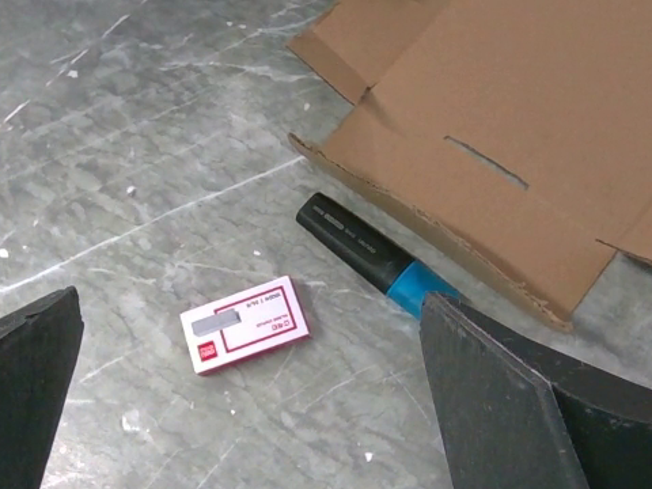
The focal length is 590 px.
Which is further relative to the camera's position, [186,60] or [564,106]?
[186,60]

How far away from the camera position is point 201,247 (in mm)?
369

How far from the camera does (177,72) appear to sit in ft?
1.359

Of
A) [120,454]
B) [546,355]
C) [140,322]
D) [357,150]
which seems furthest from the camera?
[357,150]

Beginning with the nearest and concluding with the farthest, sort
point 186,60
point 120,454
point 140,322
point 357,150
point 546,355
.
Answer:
1. point 546,355
2. point 120,454
3. point 140,322
4. point 357,150
5. point 186,60

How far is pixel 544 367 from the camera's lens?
9.6cm

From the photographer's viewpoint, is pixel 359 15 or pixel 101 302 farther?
pixel 359 15

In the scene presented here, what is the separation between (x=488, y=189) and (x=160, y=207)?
20.8 cm

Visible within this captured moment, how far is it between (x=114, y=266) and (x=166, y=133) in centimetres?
9.9

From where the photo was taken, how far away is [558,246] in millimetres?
359

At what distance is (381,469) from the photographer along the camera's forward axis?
323 millimetres

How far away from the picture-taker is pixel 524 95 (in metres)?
0.393

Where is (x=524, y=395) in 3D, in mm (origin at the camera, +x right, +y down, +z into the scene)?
(30, 23, 92)

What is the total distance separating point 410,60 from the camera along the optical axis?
406mm

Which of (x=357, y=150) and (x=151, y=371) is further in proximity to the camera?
(x=357, y=150)

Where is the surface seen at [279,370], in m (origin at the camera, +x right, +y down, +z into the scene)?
(-0.028, 0.073, 0.342)

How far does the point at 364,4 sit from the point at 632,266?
246 millimetres

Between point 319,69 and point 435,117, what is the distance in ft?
0.281

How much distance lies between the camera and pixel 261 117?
39.8cm

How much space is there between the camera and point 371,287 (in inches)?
14.01

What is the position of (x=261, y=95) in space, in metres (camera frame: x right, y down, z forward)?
(-0.046, -0.103, 0.404)

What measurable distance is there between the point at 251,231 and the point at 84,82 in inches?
6.96

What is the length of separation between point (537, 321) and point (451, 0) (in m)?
0.230
